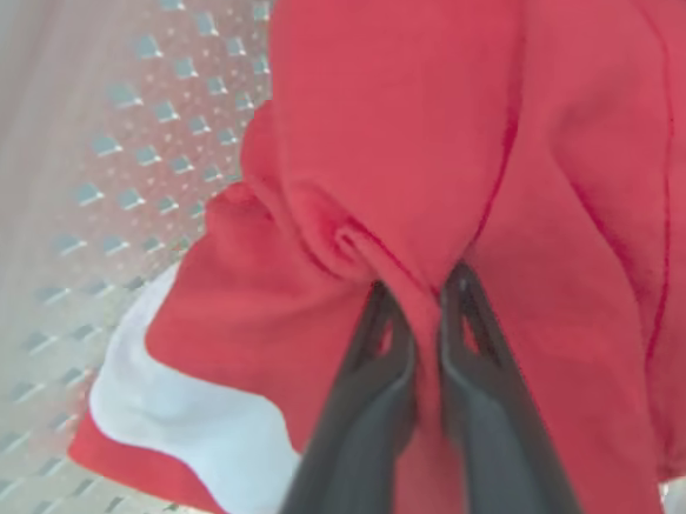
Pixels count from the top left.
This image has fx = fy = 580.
The distance from the camera to the spot at pixel <124, 69> is 15.8 centimeters.
For the spot at pixel <47, 393> versus the spot at pixel <25, 51>, the deeper object is the spot at pixel <47, 393>.
From the lens, the spot at pixel <42, 254> is about 16.6 centimeters away.
The picture puts the spot at pixel <75, 158> at a depth of 16.2 centimeters.
The direct distance between the spot at pixel <35, 346> and the spot at pixel <124, 69> works out to 8.0 centimeters.
From the lens, the spot at pixel <35, 346> is about 17.5 centimeters away.
From where the picture was taken, the spot at pixel <181, 153> is about 19.1 centimeters away.
